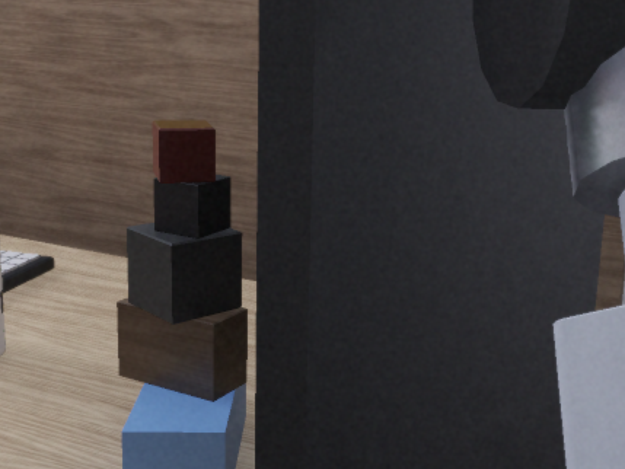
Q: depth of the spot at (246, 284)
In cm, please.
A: 95.5
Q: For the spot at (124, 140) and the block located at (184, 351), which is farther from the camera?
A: spot at (124, 140)
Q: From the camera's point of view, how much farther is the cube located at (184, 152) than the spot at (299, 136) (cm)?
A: 23.5
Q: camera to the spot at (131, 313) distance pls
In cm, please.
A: 58.4
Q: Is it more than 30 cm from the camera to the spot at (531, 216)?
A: Yes
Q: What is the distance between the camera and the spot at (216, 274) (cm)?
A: 56.1
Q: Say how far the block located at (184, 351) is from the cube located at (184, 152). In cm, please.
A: 11.8
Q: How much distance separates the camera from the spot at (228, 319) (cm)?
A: 56.4
